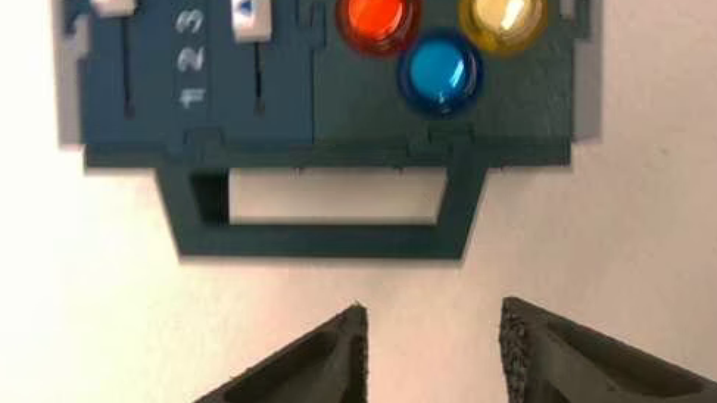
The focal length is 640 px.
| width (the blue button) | 1 inch |
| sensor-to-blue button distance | 9 inches |
